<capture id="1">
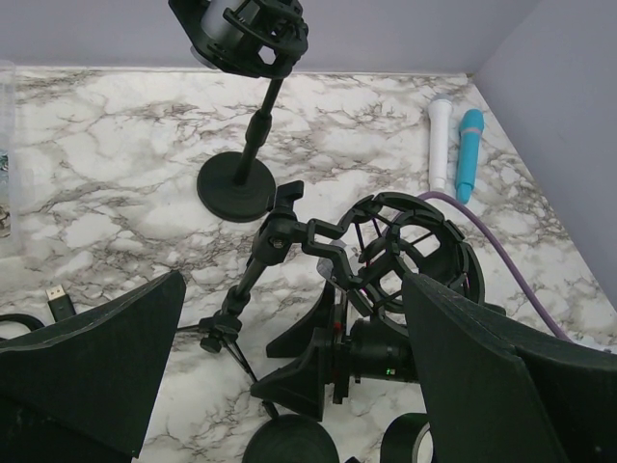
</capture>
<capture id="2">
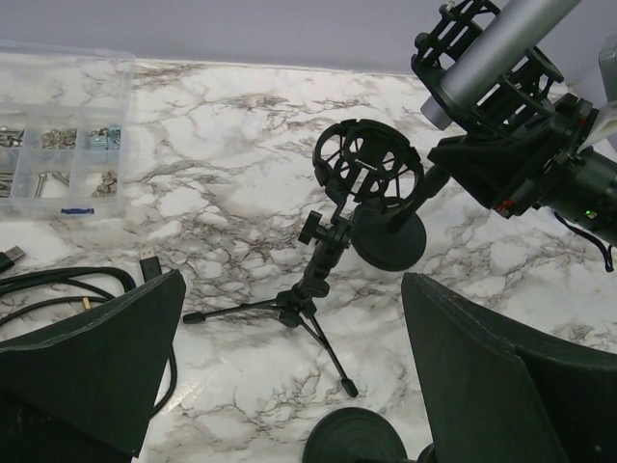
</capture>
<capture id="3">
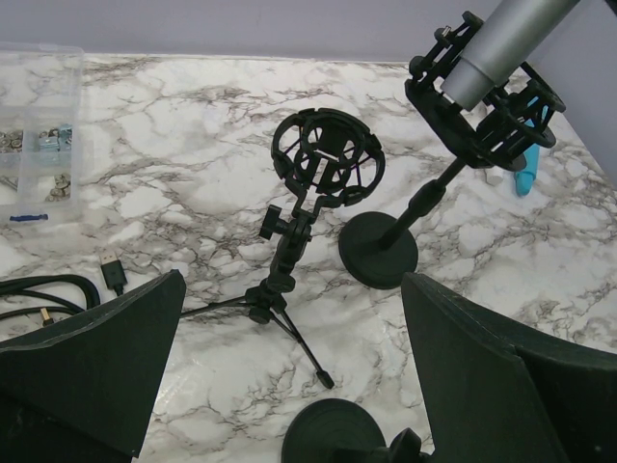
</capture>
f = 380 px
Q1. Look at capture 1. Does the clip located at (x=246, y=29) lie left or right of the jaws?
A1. Left.

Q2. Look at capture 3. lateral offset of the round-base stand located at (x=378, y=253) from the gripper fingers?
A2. Right: 3.7 inches.

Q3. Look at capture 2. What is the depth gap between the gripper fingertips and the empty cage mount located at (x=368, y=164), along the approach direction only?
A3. ~6.9 inches.

